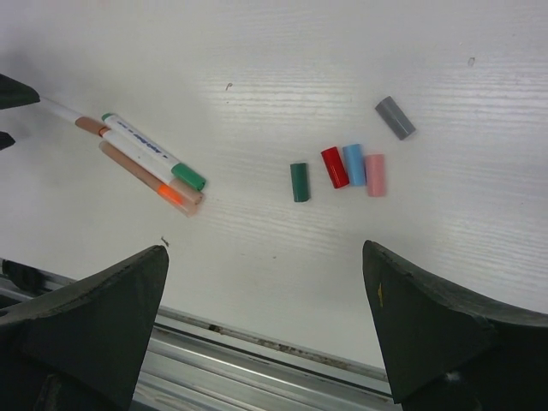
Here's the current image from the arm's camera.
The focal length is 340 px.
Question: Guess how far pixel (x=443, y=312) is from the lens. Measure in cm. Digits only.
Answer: 7.6

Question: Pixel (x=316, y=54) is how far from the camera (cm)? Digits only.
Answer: 25.1

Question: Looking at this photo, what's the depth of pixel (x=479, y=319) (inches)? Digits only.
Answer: 2.6

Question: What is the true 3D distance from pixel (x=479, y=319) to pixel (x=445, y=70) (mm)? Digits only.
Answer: 209

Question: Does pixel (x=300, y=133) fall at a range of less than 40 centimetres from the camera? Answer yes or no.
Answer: yes

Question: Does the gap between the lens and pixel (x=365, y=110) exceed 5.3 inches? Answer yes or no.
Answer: yes

